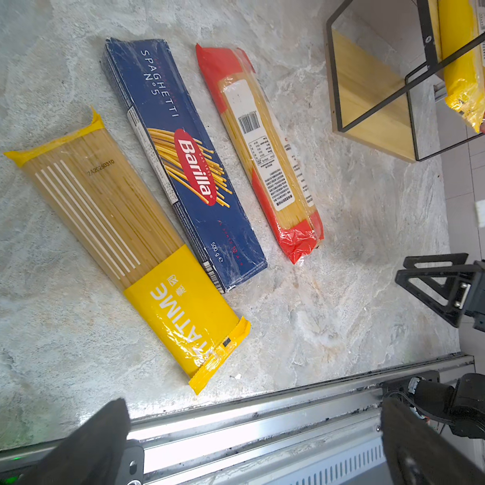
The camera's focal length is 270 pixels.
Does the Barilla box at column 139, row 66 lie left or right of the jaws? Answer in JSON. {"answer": "left"}
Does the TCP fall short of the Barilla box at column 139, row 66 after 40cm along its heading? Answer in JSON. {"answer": false}
